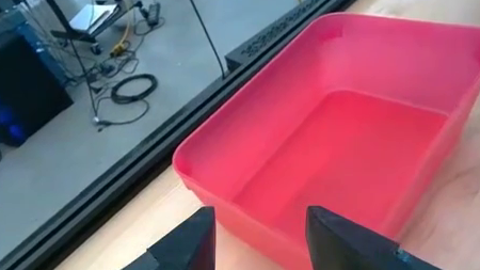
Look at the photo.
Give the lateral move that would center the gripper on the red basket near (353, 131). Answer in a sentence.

Measured sideways from the fingers, the position of the red basket near (353, 131) is 8.8 cm right.

